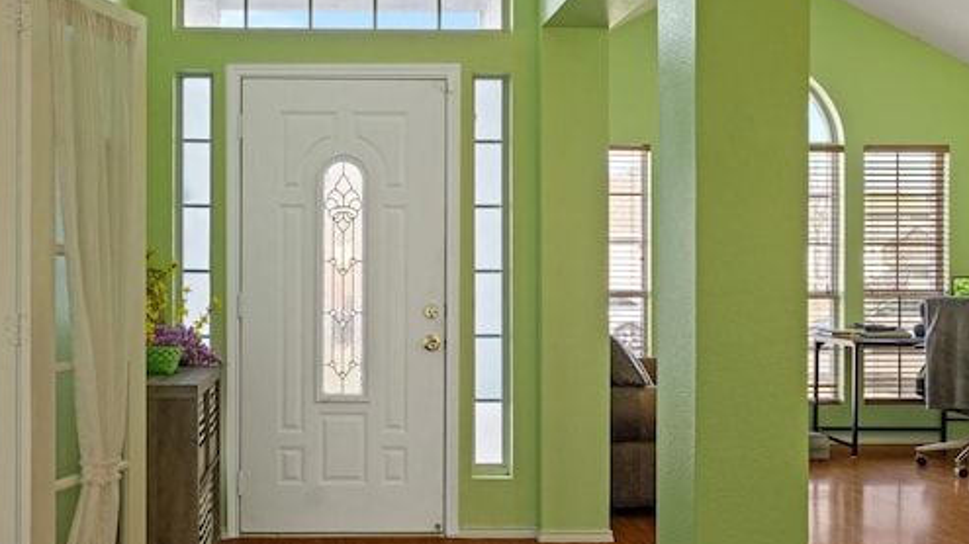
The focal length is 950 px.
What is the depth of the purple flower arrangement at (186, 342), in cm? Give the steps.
Edge pixels: (159, 325), (215, 366)
True span: about 30.7 cm
Apparent span = sqrt((215 - 159)^2 + (366 - 325)^2) = 69 px
Depth = focal length * true span / apparent span = 950 * 30.7 / 69 = 422.7 cm
